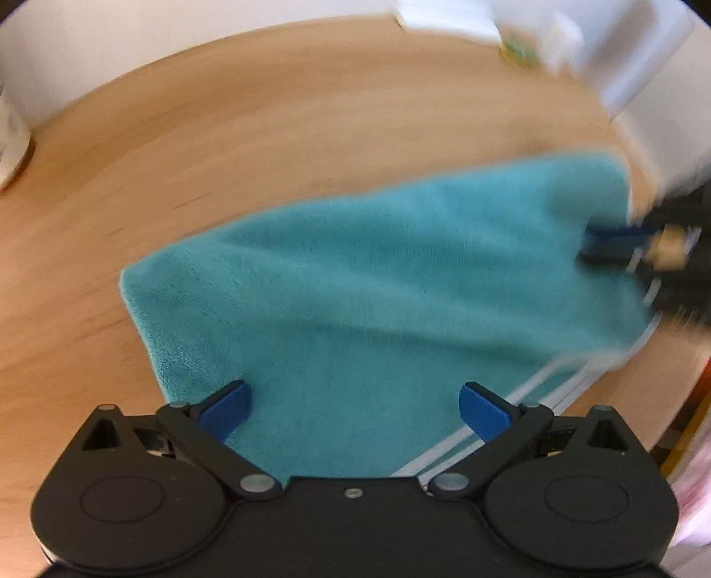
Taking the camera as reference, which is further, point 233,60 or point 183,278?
point 233,60

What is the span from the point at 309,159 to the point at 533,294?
154 mm

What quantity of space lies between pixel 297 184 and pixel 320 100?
0.07m

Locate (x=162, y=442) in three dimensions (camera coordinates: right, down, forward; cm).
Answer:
(-5.8, 3.8, 8.3)

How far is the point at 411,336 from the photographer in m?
0.16

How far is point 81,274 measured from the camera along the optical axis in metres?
0.15

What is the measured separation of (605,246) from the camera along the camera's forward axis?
0.18m

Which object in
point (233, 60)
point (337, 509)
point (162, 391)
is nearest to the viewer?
point (337, 509)

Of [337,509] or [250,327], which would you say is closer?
[337,509]

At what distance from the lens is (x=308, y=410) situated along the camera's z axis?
151 mm

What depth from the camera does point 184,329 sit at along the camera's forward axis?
0.484ft

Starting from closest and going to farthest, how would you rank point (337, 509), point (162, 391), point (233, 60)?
point (337, 509)
point (162, 391)
point (233, 60)

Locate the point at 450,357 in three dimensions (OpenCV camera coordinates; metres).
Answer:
(0.047, 0.022, 0.163)

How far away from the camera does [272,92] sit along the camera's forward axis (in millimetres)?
193

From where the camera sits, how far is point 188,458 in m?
0.07

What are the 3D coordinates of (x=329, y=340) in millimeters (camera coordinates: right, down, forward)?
(-13, 12, 158)

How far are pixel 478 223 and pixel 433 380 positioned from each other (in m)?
0.09

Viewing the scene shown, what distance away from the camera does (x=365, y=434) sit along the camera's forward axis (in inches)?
5.97

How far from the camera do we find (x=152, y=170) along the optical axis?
0.566 feet

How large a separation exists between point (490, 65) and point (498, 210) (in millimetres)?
181

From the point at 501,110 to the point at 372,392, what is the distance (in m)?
0.24

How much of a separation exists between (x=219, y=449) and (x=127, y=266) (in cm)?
13.2
